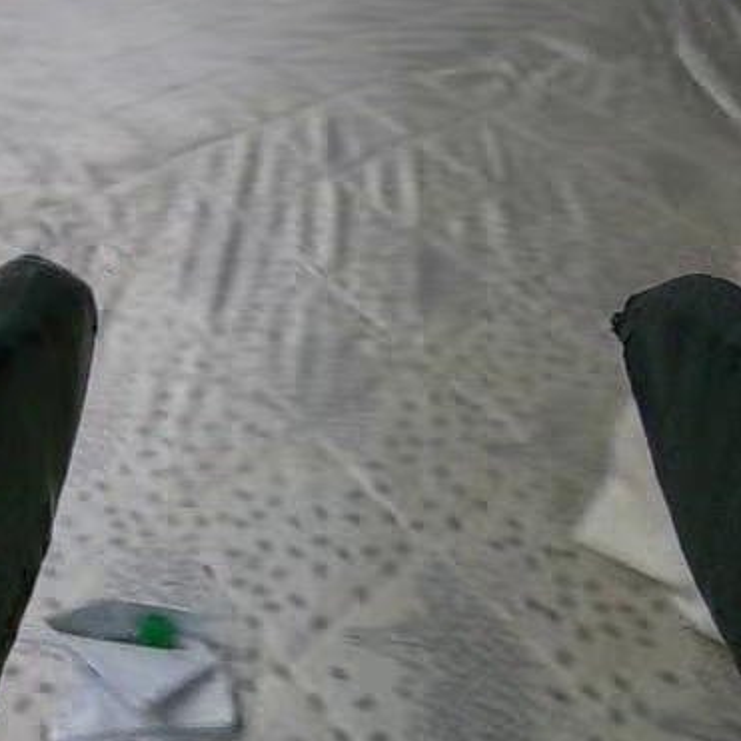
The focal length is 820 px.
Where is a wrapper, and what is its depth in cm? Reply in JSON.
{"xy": [142, 682], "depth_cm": 37.9}
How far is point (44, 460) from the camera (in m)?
0.08
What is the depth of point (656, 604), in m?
0.43
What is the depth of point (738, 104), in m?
0.82
